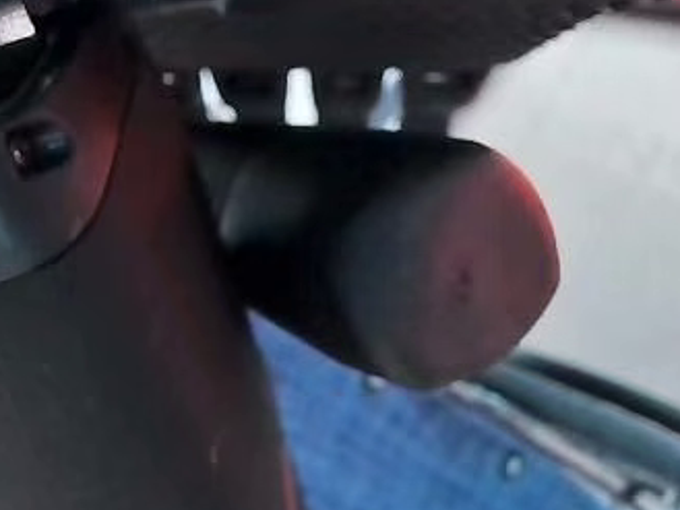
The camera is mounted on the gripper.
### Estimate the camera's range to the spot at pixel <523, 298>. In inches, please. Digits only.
3.0

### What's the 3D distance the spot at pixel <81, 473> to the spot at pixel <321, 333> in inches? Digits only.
1.2

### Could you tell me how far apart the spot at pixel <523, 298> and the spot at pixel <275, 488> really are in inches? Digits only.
1.5

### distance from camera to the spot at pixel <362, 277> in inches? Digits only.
2.7

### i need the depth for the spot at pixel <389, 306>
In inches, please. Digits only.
2.7

